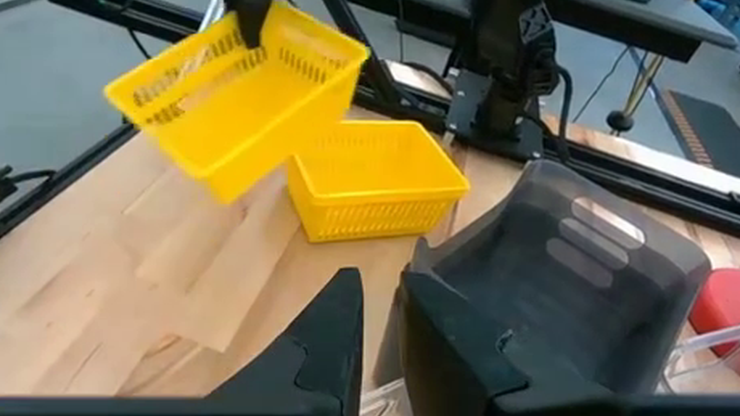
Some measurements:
Input: Guess how far pixel column 166, row 285 is from the lens. In mm, please. Roughly is fine. Just the number.
Output: 384
Input: how far pixel column 259, row 281 from the basket at column 234, row 108
In mm, please. Roughly is fine. Just the number.
Output: 138
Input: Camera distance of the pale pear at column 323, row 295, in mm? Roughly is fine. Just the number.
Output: No pale pear in view
